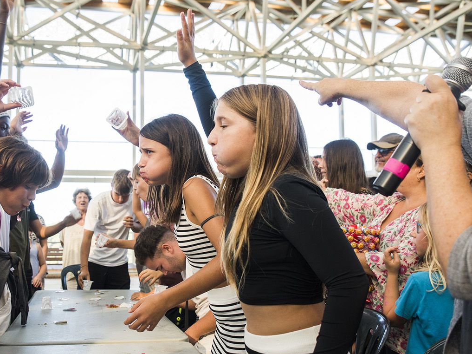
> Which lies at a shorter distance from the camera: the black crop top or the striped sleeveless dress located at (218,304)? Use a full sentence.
For the black crop top versus the striped sleeveless dress located at (218,304), closer to the camera is the black crop top.
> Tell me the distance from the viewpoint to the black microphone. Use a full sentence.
From the viewpoint of this photo, the black microphone is 1.07 meters away.
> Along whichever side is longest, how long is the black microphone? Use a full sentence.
Based on the photo, the length of the black microphone is estimated at 0.29 meters.
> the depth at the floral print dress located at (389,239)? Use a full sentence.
The depth of the floral print dress located at (389,239) is 2.24 meters.
